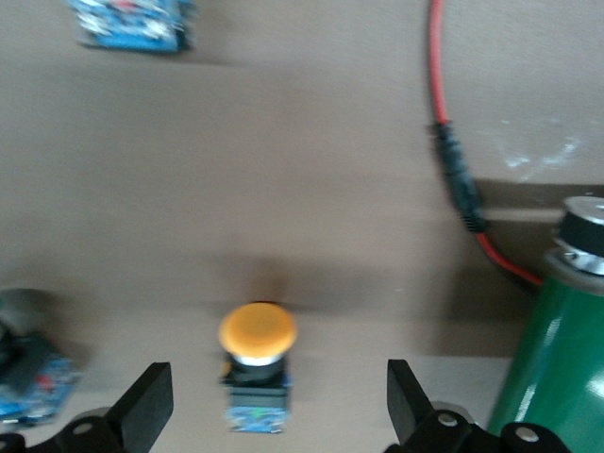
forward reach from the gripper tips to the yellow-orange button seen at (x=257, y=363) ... 3.0 cm
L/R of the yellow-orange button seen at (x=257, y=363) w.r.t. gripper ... left
